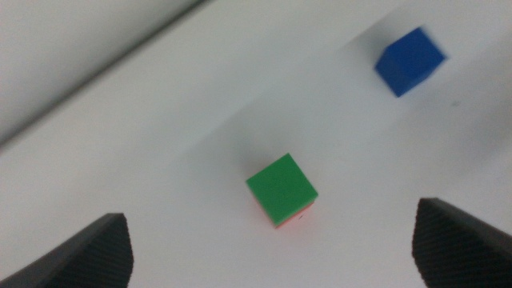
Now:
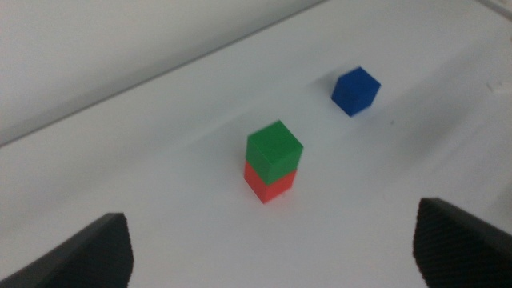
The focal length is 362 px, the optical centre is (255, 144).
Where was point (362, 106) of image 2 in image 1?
[415, 83]
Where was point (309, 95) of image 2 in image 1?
[343, 64]
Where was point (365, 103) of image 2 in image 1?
[420, 79]
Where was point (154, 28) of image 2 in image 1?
out of view
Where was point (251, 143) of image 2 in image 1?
[253, 188]
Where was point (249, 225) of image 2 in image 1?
[258, 257]
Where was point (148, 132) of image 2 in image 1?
[140, 134]
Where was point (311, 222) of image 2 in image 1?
[333, 254]
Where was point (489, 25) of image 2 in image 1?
out of view
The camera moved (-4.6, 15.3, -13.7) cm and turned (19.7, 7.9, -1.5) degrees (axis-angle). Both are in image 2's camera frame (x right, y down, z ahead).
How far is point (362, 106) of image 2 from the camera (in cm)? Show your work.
In image 1: (415, 83)
Lens distortion: small
With the camera's turn undone = (415, 83) rotated by (-19.7, -7.9, 1.5) degrees = (358, 212)
Shift in y = 212 - 106 = 106 px
Pixels from centre = 212 - 144 = 68 px
Depth = (focal length * move down - pixels from centre * move ahead) / shift = (362 * 15.3 - 68 * (-13.7)) / 106 = (5538.6 - (-931.6)) / 106 = 6470.2 / 106 = 61.0 cm
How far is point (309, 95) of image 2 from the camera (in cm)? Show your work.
In image 1: (343, 64)
Lens distortion: small
With the camera's turn undone = (343, 64) rotated by (-19.7, -7.9, 1.5) degrees = (291, 192)
Shift in y = 192 - 95 = 97 px
Pixels from centre = 192 - 144 = 48 px
Depth = (focal length * move down - pixels from centre * move ahead) / shift = (362 * 15.3 - 48 * (-13.7)) / 97 = (5538.6 - (-657.6)) / 97 = 6196.2 / 97 = 63.9 cm
